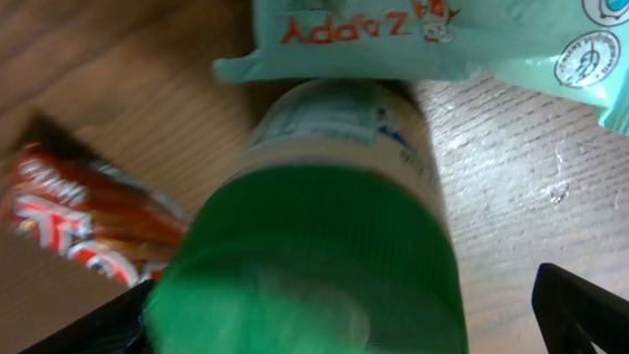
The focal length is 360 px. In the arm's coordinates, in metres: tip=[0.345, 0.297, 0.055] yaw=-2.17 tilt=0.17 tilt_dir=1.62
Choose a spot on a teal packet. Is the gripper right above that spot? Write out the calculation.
Teal packet: pixel (582, 35)
Where the gripper would land: (364, 178)
Error right in the image ≈ 0.052 m
Error up in the image ≈ 0.064 m
Image right, in the arm's axes = (cos(yaw), sin(yaw)) = (cos(-2.17), sin(-2.17)) = (-0.564, -0.826)
Image up, in the arm's axes = (-sin(yaw), cos(yaw)) = (0.826, -0.564)
Move = error right × image right + error up × image up = 0.052 × (-0.564, -0.826) + 0.064 × (0.826, -0.564) = (0.024, -0.079) m
Goal = tip + move = (0.345, 0.297) + (0.024, -0.079) = (0.369, 0.218) m
Length of the move = √(0.024² + (-0.079)²) = 0.083 m
Lined up (within 0.02 m)? 0.083 ≥ 0.02, so no
